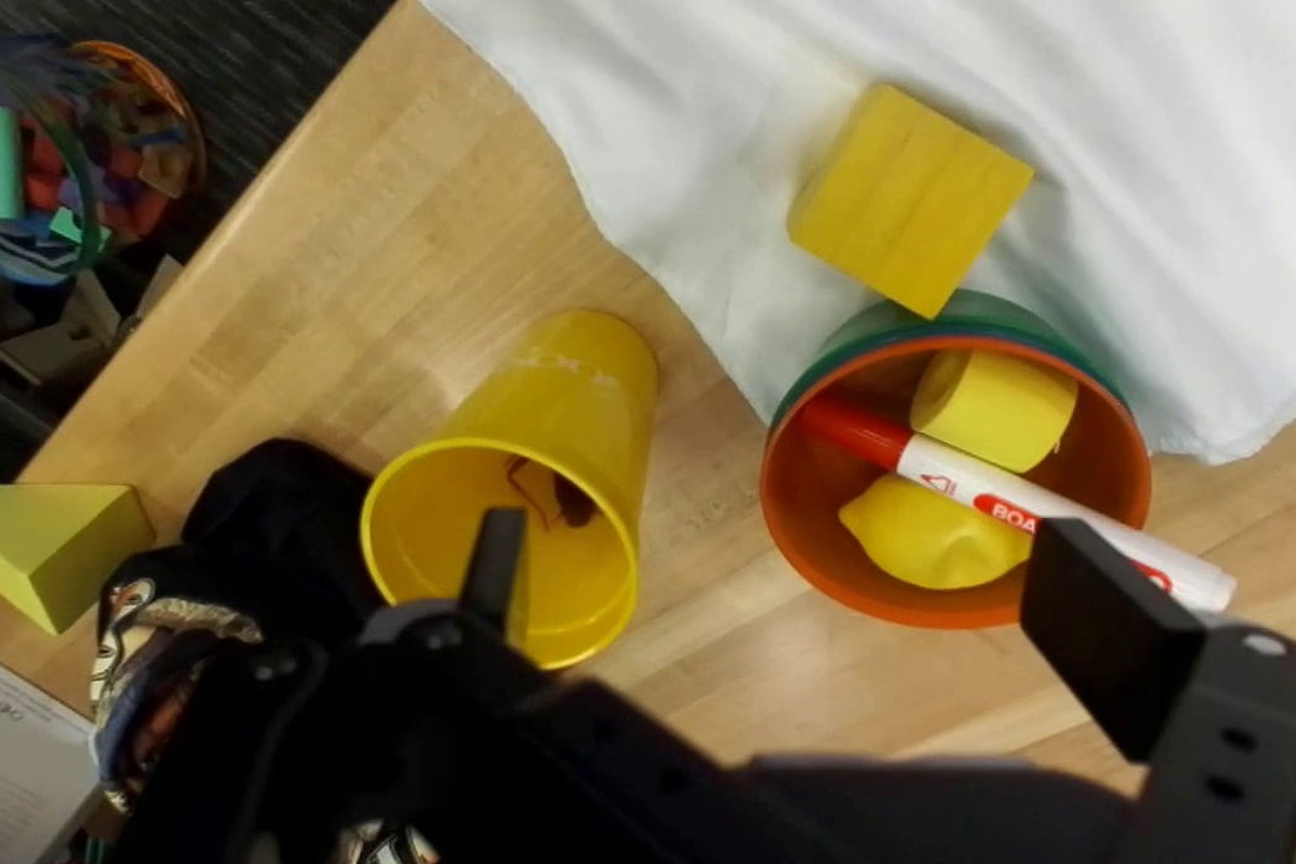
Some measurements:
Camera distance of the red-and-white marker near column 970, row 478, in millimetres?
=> 296
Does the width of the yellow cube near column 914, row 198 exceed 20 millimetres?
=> yes
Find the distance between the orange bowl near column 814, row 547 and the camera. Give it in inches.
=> 13.1
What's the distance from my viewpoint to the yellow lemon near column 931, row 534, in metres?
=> 0.311
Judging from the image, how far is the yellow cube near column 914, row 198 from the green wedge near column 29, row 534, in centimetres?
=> 41.5
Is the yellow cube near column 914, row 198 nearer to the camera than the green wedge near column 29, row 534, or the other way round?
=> yellow cube
